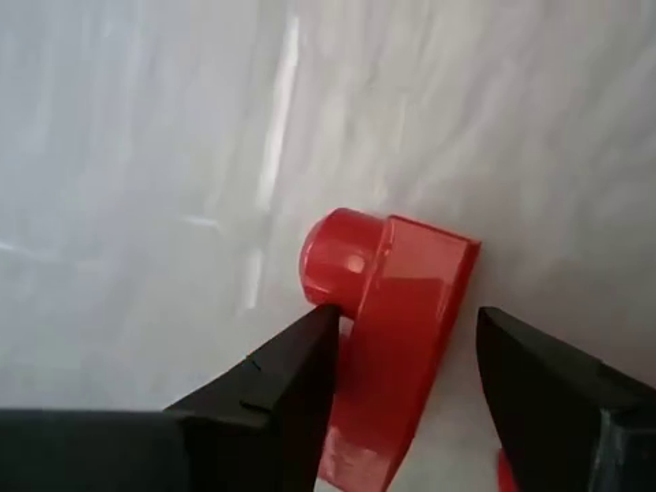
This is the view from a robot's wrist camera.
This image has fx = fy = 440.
For pixel (282, 410) versus pixel (368, 200), closer to the camera is pixel (282, 410).
The camera sees pixel (23, 141) at a depth of 16 cm.
Looking through the camera, pixel (470, 470) is about 12 cm away.
Pixel (12, 216) and pixel (525, 231) are 17 cm apart.
Of pixel (525, 231) and pixel (532, 462), the camera is farther from pixel (525, 231).
Pixel (282, 410) lies at a distance from pixel (470, 470) of about 9 cm.
The z-distance from the camera to pixel (12, 216) is 16 cm.
Going straight from pixel (23, 141) to pixel (532, 462) covers 18 cm.
